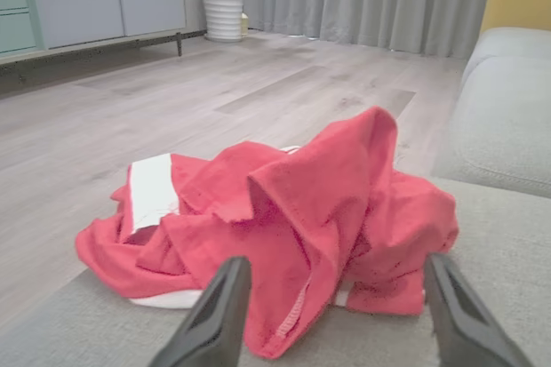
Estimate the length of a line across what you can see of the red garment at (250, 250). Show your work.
Real span ≈ 24.4 cm
Edges: (107, 284), (454, 202)
Span in pixels = √((454 - 107)² + (284 - 202)²) = 357 px
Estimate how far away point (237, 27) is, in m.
3.24
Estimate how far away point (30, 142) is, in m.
1.39
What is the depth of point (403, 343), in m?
0.26
